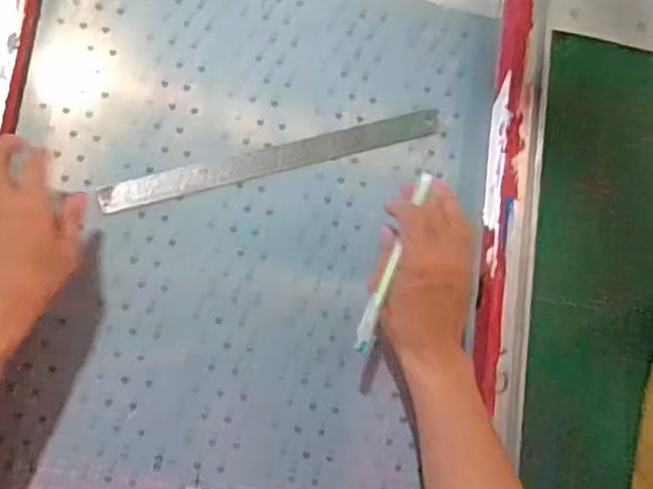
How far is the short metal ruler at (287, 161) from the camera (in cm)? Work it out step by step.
Edges: (96, 202), (438, 122)
Real size ≈ 33.8 cm
Apparent size = √((438 − 96)² + (202 − 122)²) = 351 px
Focal length ≈ 620 px
Distance = focal length × real size / apparent size = 620 × 33.8 / 351 = 59.7 cm
